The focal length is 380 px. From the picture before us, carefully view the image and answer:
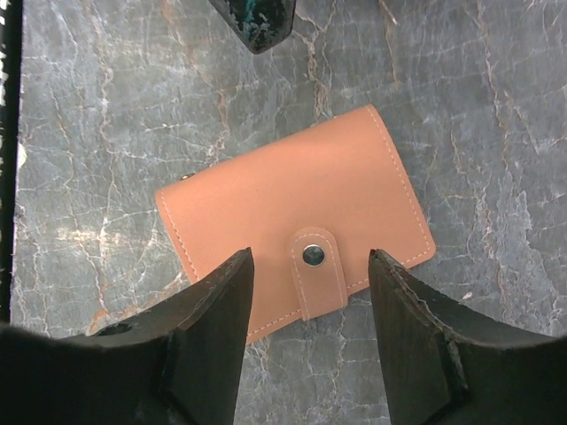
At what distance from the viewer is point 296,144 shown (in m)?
0.168

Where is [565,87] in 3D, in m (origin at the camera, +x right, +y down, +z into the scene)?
(0.143, -0.064, 0.181)

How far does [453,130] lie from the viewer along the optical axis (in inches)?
7.24

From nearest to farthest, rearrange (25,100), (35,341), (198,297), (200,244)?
(35,341) < (198,297) < (200,244) < (25,100)

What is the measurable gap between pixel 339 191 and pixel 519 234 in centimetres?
10.2

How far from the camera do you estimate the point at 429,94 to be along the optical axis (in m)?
0.183

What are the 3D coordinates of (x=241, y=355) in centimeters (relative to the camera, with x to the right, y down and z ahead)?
(-1.3, 4.6, 12.4)

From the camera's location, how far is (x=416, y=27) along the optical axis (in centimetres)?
18.0

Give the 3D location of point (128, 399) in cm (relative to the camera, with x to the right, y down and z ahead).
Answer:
(-2.3, 2.7, 5.7)

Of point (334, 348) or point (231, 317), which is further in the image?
point (334, 348)

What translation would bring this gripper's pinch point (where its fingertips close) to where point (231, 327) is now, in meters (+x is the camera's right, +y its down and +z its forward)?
(-0.025, 0.015, -0.042)

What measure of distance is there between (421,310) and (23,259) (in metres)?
0.187

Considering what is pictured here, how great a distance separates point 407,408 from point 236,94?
0.490 ft

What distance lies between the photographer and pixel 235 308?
4.42 inches

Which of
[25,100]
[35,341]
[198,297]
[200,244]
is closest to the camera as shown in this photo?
[35,341]

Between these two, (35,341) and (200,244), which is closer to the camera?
(35,341)

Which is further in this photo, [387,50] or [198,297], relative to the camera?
[387,50]

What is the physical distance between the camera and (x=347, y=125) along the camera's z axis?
0.549 feet

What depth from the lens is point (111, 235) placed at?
189mm

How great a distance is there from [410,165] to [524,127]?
0.203 feet

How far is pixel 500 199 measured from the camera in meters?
0.186

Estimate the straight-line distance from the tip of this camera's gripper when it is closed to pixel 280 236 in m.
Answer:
0.022

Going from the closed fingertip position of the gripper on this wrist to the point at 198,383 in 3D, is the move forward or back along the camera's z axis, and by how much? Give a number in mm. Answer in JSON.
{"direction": "back", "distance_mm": 70}

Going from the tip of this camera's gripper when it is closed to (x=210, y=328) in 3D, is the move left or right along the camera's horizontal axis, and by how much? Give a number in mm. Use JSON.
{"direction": "left", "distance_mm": 27}

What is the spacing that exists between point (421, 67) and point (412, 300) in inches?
5.32

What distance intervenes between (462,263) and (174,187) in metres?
0.145

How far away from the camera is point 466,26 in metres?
0.180
